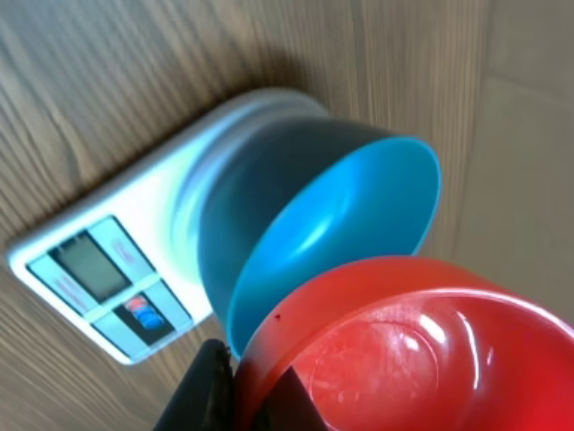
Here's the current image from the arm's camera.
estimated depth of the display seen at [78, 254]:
28cm
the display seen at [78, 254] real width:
2cm
